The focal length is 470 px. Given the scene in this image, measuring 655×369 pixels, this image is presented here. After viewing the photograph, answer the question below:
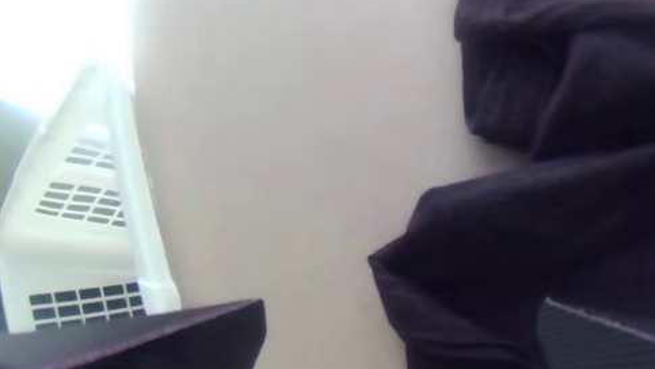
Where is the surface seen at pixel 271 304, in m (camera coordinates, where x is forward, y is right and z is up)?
(0.265, -0.033, -0.069)

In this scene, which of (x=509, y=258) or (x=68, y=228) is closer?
(x=509, y=258)

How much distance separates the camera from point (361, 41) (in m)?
0.259

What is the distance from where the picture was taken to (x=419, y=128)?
9.19 inches

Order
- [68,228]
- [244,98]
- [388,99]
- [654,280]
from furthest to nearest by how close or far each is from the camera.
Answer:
[68,228] → [244,98] → [388,99] → [654,280]

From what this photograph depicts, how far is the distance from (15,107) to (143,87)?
1.769ft

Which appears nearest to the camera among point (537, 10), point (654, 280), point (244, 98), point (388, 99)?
point (654, 280)

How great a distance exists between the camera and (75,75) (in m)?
0.386

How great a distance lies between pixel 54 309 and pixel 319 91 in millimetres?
528

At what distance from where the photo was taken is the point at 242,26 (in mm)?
311

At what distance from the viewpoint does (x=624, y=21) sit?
15.6cm

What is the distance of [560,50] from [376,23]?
111 millimetres

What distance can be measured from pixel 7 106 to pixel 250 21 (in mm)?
648

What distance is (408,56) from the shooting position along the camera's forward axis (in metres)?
0.242

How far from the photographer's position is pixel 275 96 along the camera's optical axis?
284 millimetres

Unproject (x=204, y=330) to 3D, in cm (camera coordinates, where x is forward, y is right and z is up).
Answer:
(8.2, -2.3, -2.7)

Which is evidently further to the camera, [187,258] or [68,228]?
[68,228]

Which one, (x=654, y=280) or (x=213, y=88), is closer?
(x=654, y=280)

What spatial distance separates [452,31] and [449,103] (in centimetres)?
4.1

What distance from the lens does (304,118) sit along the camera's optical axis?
0.271 m

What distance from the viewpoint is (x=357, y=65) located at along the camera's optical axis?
25.8cm

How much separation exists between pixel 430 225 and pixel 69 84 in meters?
0.370

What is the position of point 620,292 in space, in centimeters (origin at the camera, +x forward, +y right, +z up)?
(16.2, 12.0, -4.5)
